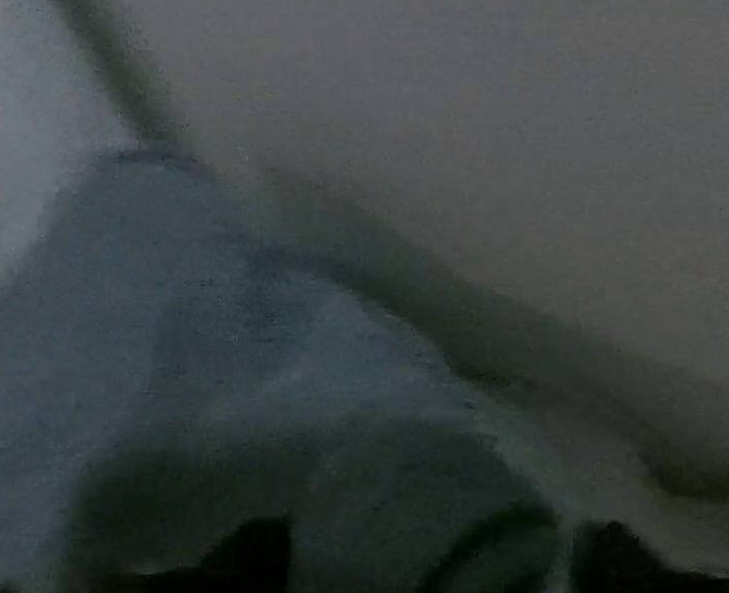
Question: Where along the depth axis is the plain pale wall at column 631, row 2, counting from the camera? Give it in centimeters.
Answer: Relative to the camera, the plain pale wall at column 631, row 2 sits at a depth of 14.1 cm.

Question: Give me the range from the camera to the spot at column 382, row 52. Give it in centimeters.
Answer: Looking through the camera, the spot at column 382, row 52 is about 20.3 cm away.

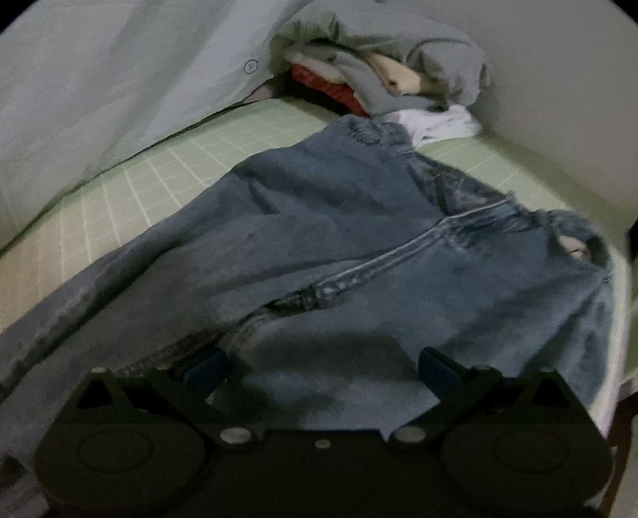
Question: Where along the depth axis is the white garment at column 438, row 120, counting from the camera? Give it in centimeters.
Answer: Relative to the camera, the white garment at column 438, row 120 sits at a depth of 36.4 cm.

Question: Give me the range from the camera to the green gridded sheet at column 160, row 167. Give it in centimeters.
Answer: Looking through the camera, the green gridded sheet at column 160, row 167 is about 34.9 cm away.

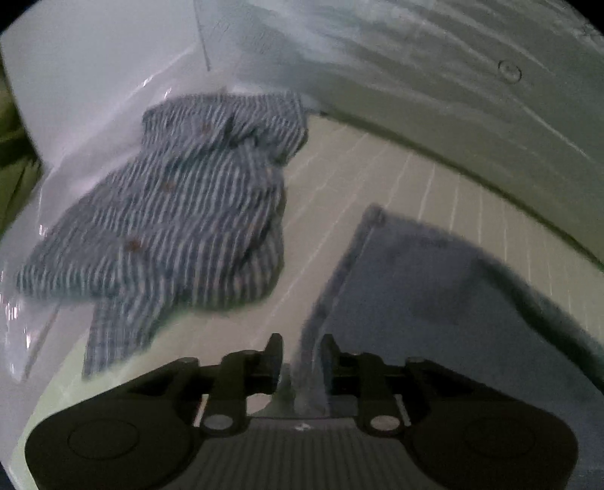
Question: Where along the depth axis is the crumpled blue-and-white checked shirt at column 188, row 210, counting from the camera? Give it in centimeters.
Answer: Relative to the camera, the crumpled blue-and-white checked shirt at column 188, row 210 sits at a depth of 24.6 cm.

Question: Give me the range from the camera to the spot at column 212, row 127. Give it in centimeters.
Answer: Looking through the camera, the spot at column 212, row 127 is about 27.8 cm away.

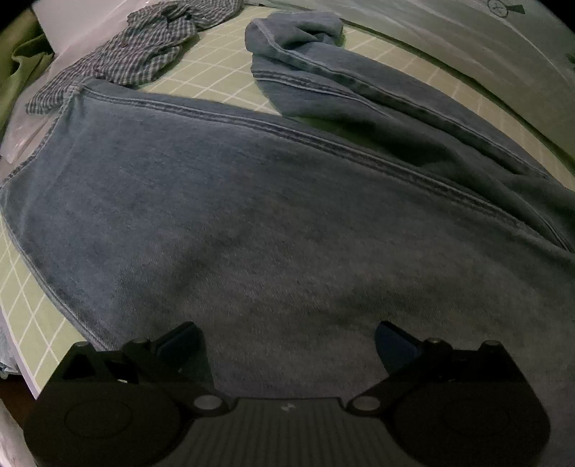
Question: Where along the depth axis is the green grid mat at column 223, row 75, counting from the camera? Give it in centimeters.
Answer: Relative to the camera, the green grid mat at column 223, row 75 sits at a depth of 26.8 cm.

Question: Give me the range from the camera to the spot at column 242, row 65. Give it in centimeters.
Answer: Looking through the camera, the spot at column 242, row 65 is about 27.6 cm away.

